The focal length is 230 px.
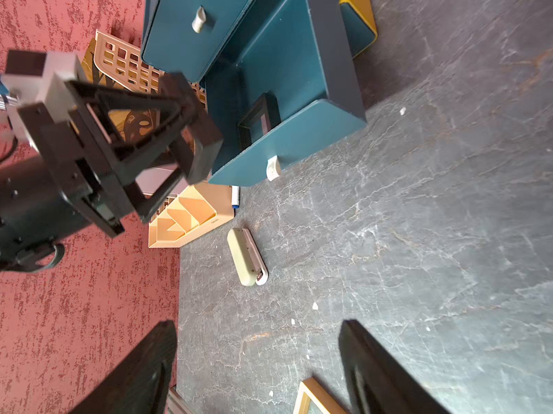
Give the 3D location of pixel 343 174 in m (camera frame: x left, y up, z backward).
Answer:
(-0.083, 0.039, -0.309)

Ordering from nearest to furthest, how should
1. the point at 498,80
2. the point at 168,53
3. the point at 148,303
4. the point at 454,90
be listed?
the point at 498,80 < the point at 454,90 < the point at 168,53 < the point at 148,303

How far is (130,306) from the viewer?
0.63m

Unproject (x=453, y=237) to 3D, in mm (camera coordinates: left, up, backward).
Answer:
(-154, -25, -221)

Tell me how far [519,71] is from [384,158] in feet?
0.36

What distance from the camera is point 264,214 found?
0.42 metres

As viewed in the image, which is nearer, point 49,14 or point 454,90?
point 454,90

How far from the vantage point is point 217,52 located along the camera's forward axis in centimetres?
27.8

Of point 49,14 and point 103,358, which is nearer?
point 49,14

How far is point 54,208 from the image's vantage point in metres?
0.13

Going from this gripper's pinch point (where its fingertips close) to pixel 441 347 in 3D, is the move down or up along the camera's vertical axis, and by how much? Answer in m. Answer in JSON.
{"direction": "down", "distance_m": 0.065}

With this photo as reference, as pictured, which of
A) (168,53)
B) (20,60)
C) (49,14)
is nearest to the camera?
(20,60)

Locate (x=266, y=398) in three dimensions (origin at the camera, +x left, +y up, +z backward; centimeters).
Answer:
(1.8, -27.8, -36.5)

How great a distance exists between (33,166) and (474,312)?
33.9 centimetres

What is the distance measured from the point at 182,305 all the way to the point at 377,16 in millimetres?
709

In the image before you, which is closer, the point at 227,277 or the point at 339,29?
the point at 339,29

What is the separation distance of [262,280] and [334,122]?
0.27 m

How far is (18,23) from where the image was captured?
0.40 m

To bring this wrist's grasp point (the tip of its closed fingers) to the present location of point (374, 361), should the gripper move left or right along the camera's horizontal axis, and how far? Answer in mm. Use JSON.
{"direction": "right", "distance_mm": 39}

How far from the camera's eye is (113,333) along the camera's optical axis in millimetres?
585

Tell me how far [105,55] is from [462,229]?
577 millimetres

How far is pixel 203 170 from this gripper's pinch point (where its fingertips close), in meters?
0.15

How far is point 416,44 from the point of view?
0.26 metres

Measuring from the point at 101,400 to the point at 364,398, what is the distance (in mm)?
80

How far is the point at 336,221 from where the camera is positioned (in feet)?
1.01

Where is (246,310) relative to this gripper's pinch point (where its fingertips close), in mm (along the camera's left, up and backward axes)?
(47, -127, -329)

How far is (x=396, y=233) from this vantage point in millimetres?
256
